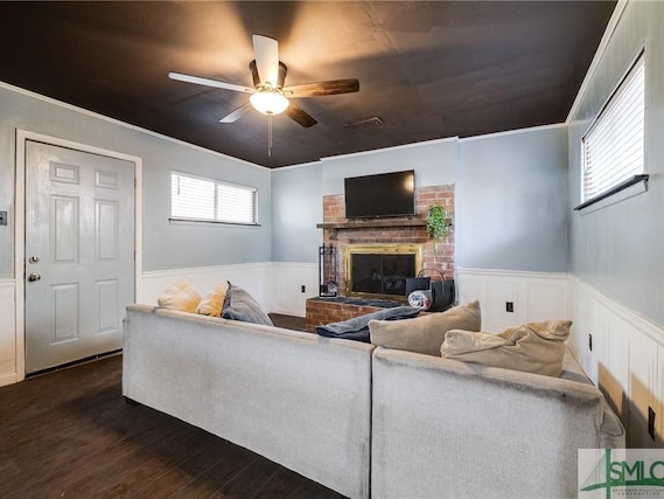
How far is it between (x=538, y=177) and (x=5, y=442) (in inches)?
195

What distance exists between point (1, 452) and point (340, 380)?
198 centimetres

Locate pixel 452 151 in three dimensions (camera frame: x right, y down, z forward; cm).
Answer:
(145, -119, 405)

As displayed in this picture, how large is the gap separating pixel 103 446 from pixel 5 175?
2325 millimetres

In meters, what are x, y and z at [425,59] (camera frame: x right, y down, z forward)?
(0.65, -1.32, 2.32)

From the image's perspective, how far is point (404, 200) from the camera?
4.25 meters

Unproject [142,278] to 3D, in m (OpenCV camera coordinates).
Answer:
(-2.12, 0.33, 3.66)

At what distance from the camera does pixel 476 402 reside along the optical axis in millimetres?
1191

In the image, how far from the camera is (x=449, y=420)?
1.23 metres

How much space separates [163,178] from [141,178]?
28cm

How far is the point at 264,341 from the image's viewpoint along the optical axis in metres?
1.64

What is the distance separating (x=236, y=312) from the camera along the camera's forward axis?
1.86 meters

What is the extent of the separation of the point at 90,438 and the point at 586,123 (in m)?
4.12

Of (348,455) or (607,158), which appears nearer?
(348,455)

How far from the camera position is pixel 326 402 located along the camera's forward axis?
1473mm

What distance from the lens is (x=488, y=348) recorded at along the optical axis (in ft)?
4.08

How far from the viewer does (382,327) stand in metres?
1.46

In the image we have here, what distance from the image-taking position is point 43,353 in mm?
2874

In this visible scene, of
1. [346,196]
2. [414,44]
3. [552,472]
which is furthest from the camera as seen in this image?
[346,196]

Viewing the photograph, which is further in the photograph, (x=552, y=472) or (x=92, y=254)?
(x=92, y=254)

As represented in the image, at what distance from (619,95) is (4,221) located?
438 cm

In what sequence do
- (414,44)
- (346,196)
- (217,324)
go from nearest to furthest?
1. (217,324)
2. (414,44)
3. (346,196)

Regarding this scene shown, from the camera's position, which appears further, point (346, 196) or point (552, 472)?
point (346, 196)
